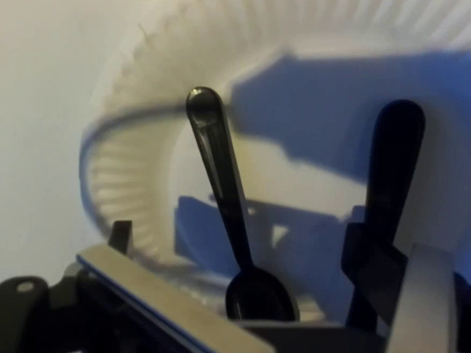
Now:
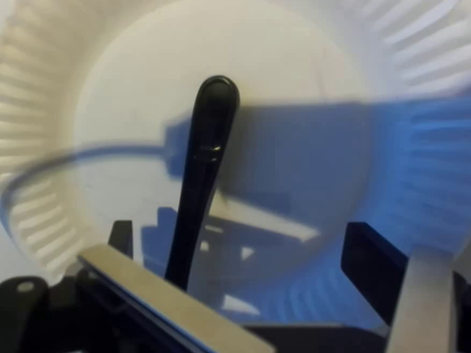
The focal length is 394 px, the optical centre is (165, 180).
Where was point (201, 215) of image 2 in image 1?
moved
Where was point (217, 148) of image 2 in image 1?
moved
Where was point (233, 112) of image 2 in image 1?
moved
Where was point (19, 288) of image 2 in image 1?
on the gripper
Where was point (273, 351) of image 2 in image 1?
on the gripper
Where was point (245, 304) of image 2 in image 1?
hidden
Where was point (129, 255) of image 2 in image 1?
on the gripper
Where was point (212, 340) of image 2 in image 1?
on the gripper
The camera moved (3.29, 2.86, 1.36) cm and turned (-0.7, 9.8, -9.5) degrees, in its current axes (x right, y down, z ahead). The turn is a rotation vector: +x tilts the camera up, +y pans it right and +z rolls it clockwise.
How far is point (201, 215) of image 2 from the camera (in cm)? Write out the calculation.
Match in image 1: it moved, so can't triangulate
Depth by eye ≈ 18.0 cm
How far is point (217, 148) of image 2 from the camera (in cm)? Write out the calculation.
Match in image 1: it moved, so can't triangulate
Depth by eye ≈ 17.1 cm
